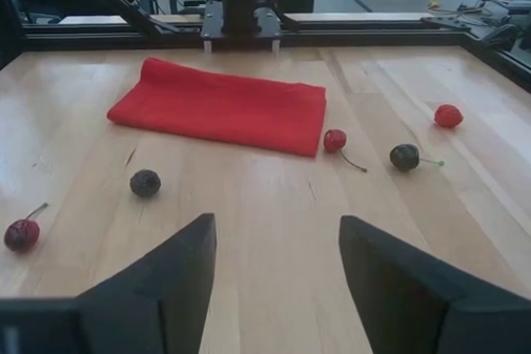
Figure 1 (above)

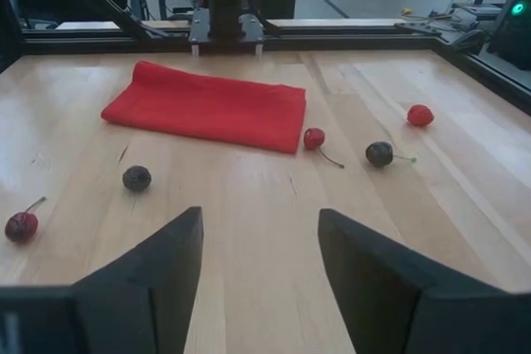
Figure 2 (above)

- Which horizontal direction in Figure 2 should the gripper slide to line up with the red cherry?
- Right
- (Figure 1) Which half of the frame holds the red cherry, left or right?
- Right
